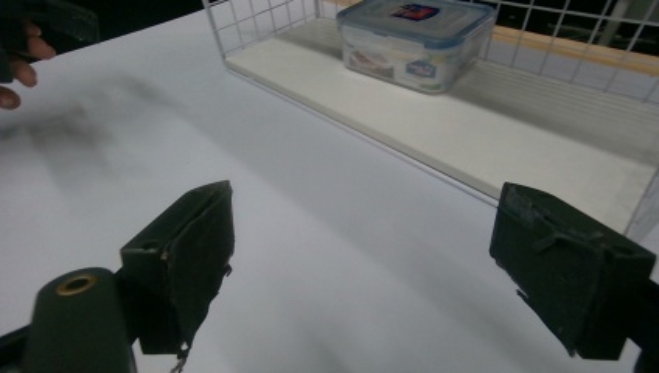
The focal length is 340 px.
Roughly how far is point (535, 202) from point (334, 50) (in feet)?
1.108

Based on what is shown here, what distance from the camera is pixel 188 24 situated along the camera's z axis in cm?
53.3

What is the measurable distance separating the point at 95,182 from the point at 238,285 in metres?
0.167

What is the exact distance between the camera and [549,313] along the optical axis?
0.076m

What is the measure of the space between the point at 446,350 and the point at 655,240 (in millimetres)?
142

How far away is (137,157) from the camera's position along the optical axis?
11.45 inches

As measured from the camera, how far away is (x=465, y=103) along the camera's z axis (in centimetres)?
28.1

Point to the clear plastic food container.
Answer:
(417,42)

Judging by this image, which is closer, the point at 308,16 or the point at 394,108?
the point at 394,108

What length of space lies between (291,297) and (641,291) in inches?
5.98

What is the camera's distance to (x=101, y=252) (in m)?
0.219

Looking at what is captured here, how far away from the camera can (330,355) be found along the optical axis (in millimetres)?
162

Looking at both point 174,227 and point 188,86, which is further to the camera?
point 188,86

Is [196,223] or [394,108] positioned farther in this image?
[394,108]

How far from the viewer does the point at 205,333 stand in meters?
0.175

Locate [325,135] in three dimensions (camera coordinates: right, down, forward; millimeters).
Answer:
(-3, -43, 290)

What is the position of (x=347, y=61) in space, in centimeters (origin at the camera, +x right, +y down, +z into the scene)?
(1.8, -12.3, 33.4)

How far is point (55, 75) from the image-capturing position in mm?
434
